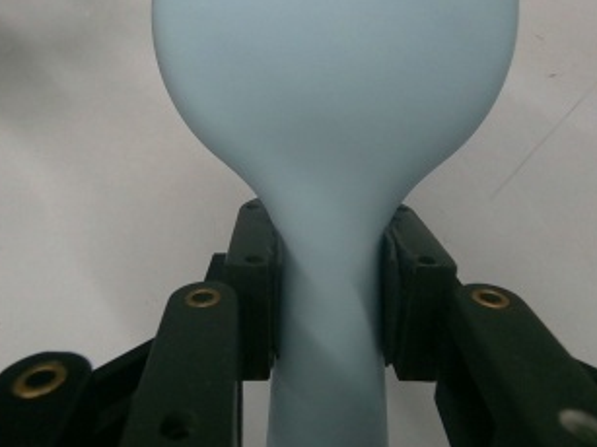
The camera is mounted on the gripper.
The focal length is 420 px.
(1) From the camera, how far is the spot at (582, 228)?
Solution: Around 16.8cm
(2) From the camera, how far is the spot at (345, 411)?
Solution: Around 7.8cm
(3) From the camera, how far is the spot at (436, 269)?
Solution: Around 7.0cm
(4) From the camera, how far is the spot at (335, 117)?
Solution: Around 7.0cm
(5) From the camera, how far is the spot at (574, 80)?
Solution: Around 20.5cm
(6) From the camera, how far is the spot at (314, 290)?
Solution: Around 7.8cm
